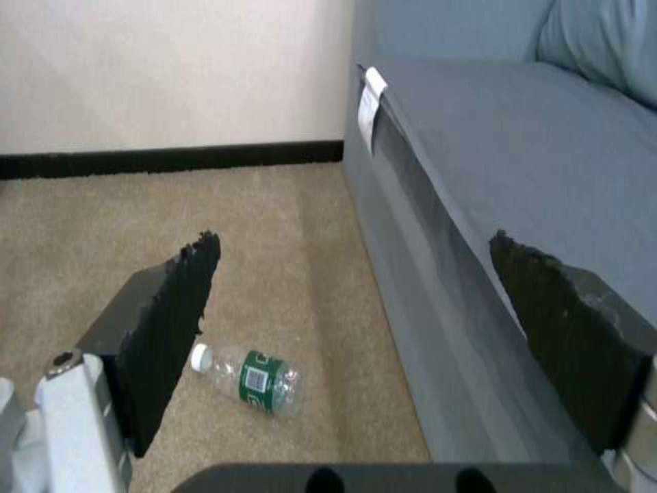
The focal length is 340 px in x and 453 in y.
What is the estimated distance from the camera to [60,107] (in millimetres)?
751

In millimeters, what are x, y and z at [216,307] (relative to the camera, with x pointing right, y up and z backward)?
(-214, -85, -632)

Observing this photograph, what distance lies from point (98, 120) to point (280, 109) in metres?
0.429

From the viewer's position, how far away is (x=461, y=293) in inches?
14.27

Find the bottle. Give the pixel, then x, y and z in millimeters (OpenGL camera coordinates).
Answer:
(249, 380), at (-116, -145, -483)

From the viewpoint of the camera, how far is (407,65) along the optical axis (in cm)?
60.3

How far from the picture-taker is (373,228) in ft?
2.207

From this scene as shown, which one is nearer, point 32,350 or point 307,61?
point 32,350

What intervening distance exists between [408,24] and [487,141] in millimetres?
277

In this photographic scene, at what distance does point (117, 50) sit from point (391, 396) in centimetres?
77.2

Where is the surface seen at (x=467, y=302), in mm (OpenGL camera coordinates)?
(146, -45, -356)

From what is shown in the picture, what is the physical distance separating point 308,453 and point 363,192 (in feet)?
1.344

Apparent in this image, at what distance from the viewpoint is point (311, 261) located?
0.715m

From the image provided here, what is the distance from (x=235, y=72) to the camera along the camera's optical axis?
78.8 centimetres

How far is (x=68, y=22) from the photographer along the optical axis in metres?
0.676

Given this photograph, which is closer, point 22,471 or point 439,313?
point 22,471

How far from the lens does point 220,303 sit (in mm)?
637

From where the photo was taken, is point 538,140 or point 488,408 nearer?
point 488,408
